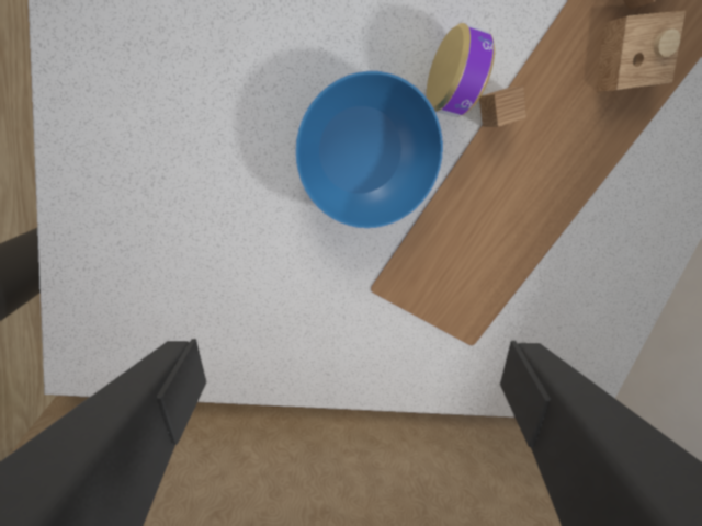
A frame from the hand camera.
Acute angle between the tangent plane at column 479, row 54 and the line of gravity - 75 deg
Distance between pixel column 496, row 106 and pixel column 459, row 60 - 8.9 centimeters
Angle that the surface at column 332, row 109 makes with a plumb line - 48 deg
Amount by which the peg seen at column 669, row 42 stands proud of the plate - 0.6 centimeters
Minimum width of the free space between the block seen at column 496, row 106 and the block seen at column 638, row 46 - 12.2 centimeters
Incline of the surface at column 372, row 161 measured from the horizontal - 0 deg
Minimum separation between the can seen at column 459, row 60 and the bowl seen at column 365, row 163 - 0.8 centimeters
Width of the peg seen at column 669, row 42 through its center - 2.8 centimeters
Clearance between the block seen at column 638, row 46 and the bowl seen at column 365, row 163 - 23.6 centimeters
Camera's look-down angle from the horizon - 67 deg
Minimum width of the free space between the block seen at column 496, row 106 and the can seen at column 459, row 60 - 3.4 centimeters
